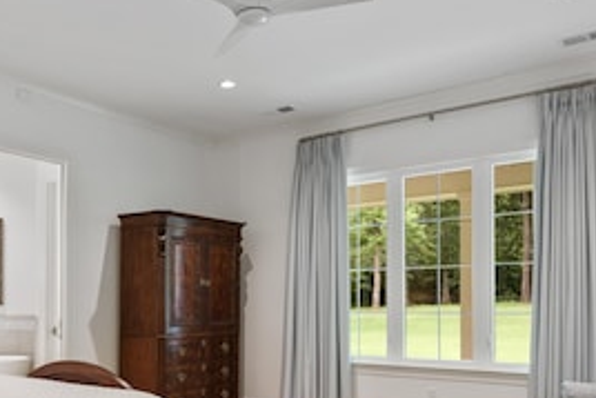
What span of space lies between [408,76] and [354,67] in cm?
48

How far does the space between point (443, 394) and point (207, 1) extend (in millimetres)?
3427

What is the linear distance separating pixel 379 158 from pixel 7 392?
4.01 m

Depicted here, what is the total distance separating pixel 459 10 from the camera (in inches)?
160

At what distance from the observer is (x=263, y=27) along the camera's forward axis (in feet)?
13.4

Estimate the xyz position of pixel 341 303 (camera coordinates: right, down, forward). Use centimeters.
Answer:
(34, 90, 563)

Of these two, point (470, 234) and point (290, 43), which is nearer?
point (290, 43)

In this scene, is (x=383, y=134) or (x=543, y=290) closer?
(x=543, y=290)

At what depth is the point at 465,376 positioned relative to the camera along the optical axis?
5.18 m

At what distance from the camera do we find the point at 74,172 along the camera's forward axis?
4.93 meters

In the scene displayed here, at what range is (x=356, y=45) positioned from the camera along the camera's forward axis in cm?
445

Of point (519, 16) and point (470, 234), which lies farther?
point (470, 234)

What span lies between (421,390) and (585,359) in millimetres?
1213

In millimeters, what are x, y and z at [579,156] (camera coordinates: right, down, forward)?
(1818, -232, 4940)

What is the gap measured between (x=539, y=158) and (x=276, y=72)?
1921 millimetres

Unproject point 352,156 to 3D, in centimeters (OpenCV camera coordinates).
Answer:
(42, -33, 592)

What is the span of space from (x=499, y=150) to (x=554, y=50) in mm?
803

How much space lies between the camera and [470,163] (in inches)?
216

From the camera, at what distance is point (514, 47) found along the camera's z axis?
4716 millimetres

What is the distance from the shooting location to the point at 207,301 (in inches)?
218

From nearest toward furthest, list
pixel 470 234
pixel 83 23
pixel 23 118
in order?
pixel 83 23
pixel 23 118
pixel 470 234

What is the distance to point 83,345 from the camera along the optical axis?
15.8 ft

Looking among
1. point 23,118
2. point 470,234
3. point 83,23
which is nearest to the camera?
point 83,23
